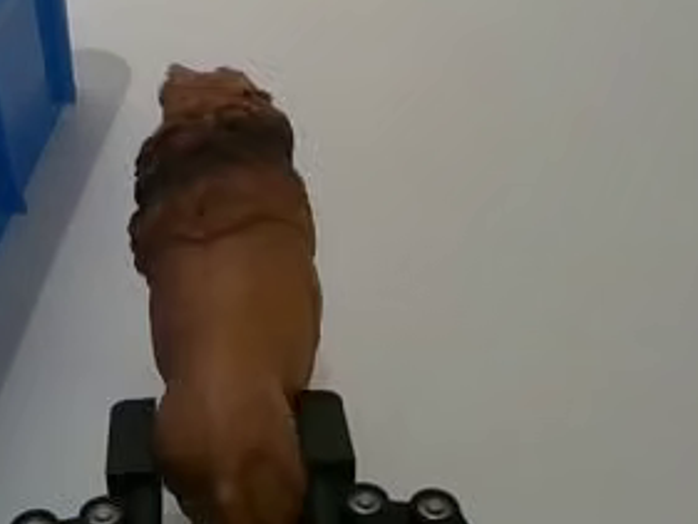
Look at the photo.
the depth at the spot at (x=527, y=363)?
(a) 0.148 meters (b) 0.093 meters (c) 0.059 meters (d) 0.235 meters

d

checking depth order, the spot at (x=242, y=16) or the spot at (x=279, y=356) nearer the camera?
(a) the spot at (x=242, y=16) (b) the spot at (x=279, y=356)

b

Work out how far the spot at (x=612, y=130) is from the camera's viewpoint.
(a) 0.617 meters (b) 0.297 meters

b

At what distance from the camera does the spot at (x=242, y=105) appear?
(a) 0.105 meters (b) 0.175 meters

b

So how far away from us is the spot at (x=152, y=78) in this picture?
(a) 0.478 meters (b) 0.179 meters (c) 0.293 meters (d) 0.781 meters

c

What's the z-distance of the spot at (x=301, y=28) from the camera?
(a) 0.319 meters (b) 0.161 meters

a

